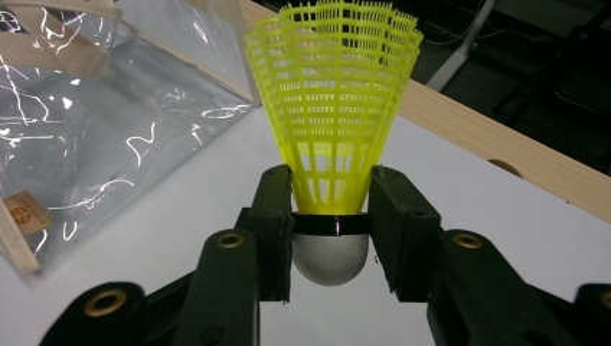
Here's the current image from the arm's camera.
Between the surface at (425, 111) and the surface at (479, 255), the greater distance from the camera belongs to the surface at (425, 111).
The depth of the surface at (118, 257) is 9.6 in.
Comparing the surface at (470, 113) with the surface at (451, 264), the object at greater depth is the surface at (470, 113).
The depth at the surface at (427, 95) is 16.1 in.
Measured in 3D, the distance from the surface at (470, 113) to the surface at (68, 92) is 18.2 in.
The distance from the surface at (479, 255) to the surface at (451, 264) is 0.3 in.
The range from the camera to the surface at (68, 92) is 12.7 in.
